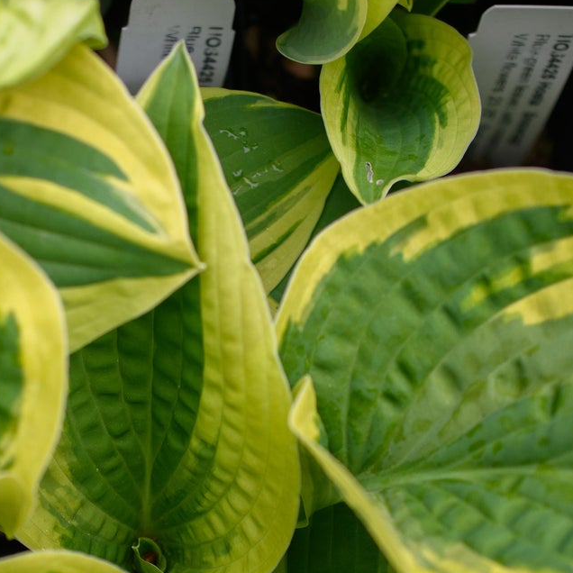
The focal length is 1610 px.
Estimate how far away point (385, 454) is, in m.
0.342
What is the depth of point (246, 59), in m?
0.465
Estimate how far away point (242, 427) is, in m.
0.345
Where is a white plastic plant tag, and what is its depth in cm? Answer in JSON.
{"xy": [522, 75], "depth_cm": 42.8}
